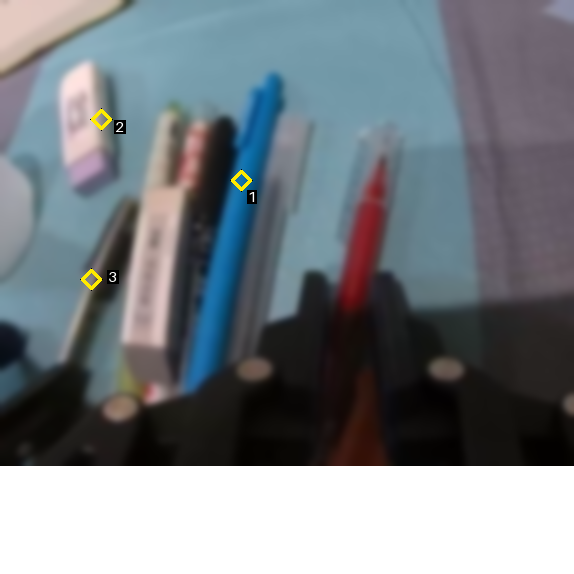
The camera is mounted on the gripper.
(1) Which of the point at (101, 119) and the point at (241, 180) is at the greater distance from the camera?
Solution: The point at (101, 119) is deeper.
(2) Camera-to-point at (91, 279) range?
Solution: It's 16.2 centimetres away.
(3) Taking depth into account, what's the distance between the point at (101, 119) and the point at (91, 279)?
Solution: Straight line: 7.5 centimetres.
